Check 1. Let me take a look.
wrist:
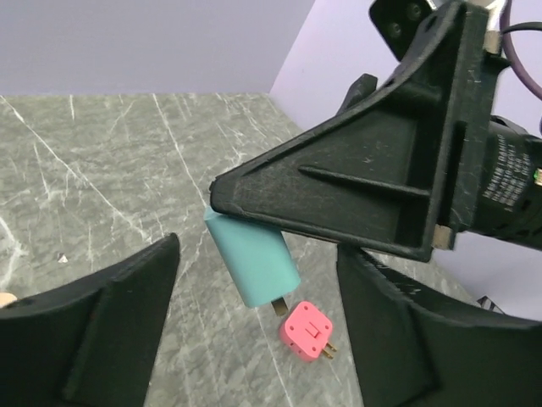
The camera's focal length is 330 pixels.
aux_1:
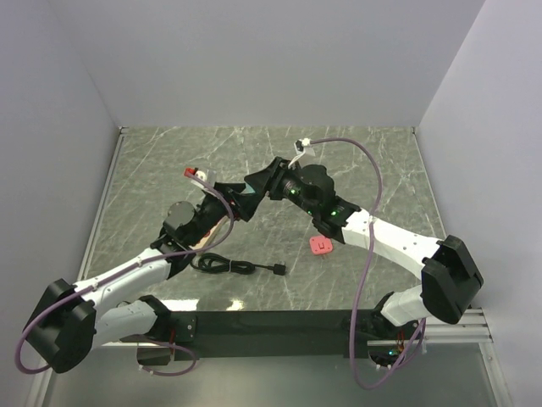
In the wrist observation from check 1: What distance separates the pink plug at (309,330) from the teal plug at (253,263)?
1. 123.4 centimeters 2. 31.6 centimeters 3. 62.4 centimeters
2
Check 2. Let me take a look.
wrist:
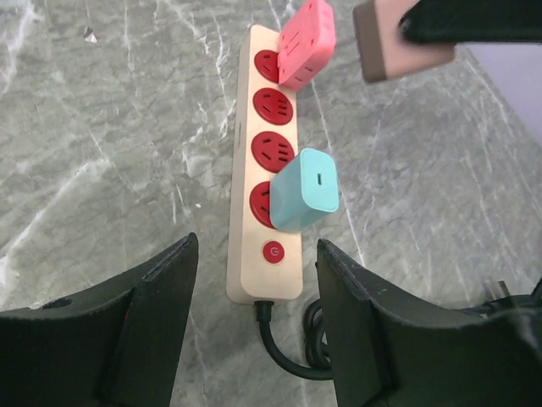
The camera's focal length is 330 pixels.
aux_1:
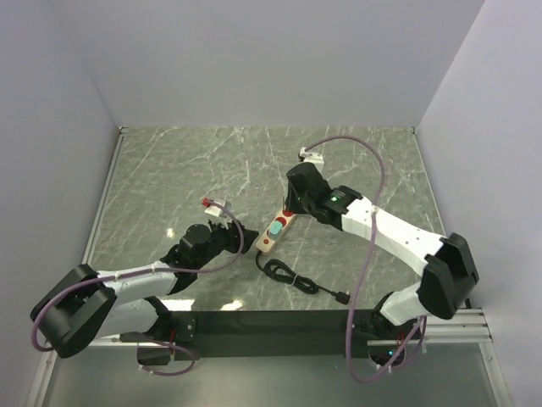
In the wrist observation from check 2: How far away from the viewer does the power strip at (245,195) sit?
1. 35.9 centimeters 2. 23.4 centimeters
2
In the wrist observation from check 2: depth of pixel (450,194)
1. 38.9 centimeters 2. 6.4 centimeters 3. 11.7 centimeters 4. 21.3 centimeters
1
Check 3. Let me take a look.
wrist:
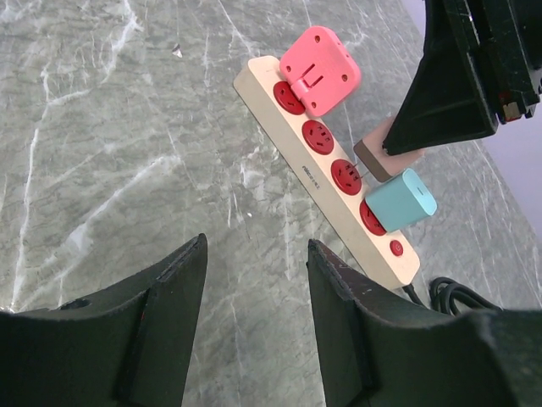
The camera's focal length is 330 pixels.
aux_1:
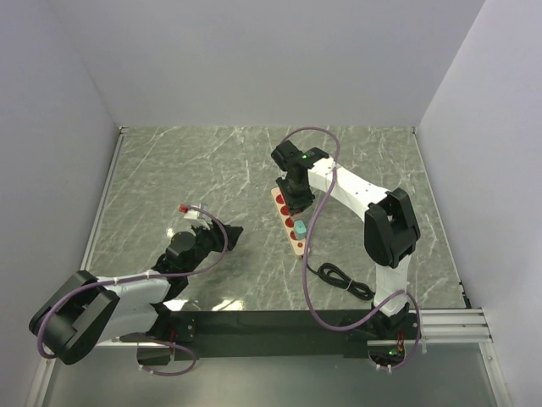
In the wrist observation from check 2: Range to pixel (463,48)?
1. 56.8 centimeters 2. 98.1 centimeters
1
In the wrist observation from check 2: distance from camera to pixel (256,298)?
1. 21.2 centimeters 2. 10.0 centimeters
1
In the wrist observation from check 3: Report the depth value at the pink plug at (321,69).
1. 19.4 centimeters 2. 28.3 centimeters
2
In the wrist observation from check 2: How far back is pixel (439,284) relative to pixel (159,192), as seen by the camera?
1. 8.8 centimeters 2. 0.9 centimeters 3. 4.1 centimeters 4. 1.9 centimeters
1
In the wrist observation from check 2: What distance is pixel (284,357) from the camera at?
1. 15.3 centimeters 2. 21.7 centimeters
2
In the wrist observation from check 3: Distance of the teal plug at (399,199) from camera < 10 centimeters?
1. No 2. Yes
1
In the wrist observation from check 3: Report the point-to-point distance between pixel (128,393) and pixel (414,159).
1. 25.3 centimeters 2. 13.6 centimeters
1
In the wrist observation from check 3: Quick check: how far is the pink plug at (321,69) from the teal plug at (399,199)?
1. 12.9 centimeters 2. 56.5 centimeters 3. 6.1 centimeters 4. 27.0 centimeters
1
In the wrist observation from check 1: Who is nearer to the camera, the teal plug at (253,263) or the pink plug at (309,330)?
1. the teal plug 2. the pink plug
1
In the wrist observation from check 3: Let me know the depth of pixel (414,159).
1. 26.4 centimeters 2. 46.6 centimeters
1
